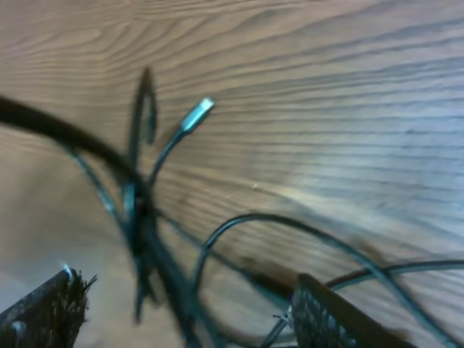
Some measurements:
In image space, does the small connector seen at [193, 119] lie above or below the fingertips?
above

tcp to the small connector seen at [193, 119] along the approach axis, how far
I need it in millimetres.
165 mm

